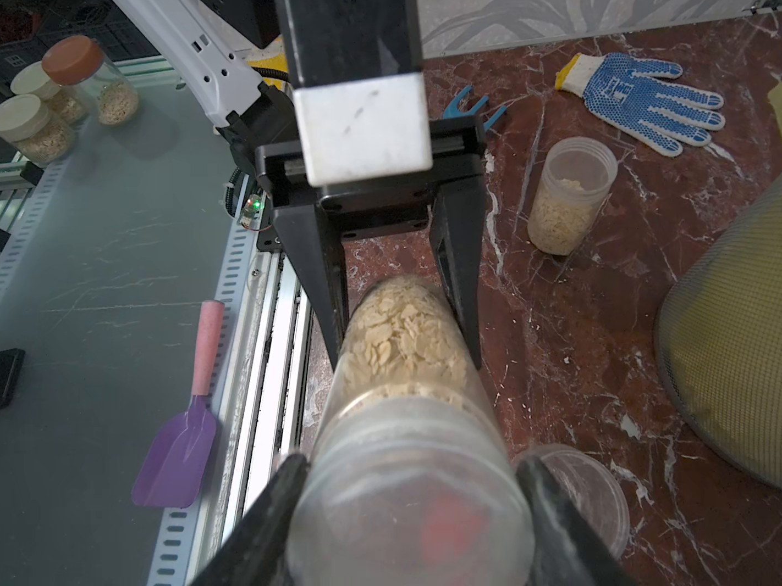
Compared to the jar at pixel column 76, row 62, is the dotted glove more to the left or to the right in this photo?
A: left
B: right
B: right

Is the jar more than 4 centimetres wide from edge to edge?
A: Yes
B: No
A: Yes

